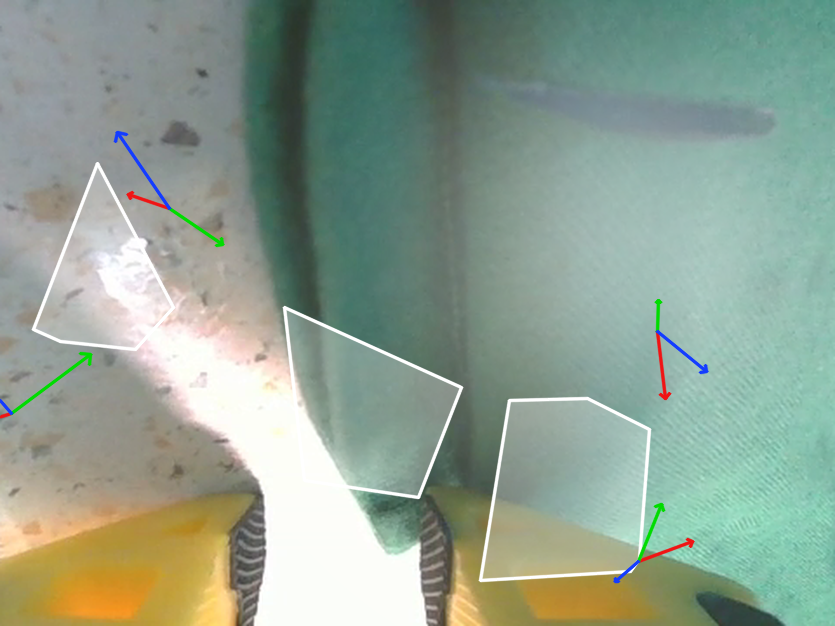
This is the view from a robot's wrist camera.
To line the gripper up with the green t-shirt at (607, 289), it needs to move 1.1 inches right.
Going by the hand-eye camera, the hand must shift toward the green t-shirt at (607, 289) up.
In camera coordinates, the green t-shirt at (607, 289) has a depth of 2.9 inches.
